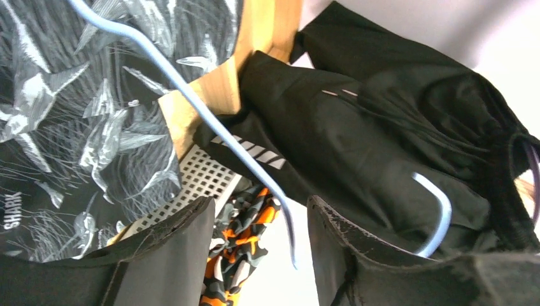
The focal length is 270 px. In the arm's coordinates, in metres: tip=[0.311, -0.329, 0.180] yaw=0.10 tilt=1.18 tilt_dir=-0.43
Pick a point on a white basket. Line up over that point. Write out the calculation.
White basket: pixel (197, 181)
Where the gripper would land: (24, 85)
Offset right in the image ≈ 0.002 m
Offset up in the image ≈ -0.243 m
Image right, in the arm's axes = (cos(yaw), sin(yaw)) = (cos(0.10), sin(0.10)) = (0.995, 0.100)
Image up, in the arm's axes = (-sin(yaw), cos(yaw)) = (-0.100, 0.995)
Move = offset right × image right + offset up × image up = 0.002 × (0.995, 0.100) + (-0.243) × (-0.100, 0.995) = (0.026, -0.242) m
Target = tip + move = (0.311, -0.329) + (0.026, -0.242) = (0.337, -0.571) m
Length of the move = √(0.026² + (-0.242)²) = 0.243 m
Lined up already (within 0.02 m)? 0.243 ≥ 0.02, so no
